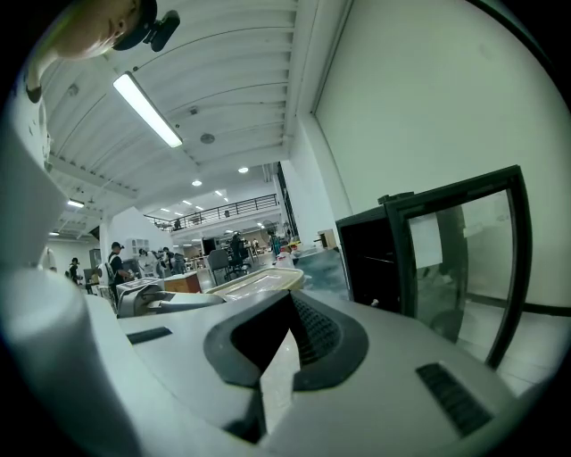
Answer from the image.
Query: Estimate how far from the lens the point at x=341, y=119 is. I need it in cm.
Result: Depth: 111.4 cm.
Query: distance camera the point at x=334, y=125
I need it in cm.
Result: 126.7 cm from the camera.
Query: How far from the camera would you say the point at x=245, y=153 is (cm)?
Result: I'd estimate 260.7 cm.
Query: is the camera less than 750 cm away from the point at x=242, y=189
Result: yes
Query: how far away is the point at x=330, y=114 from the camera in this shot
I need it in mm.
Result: That's 1247 mm.
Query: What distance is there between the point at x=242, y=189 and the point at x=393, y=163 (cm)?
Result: ~472.9 cm
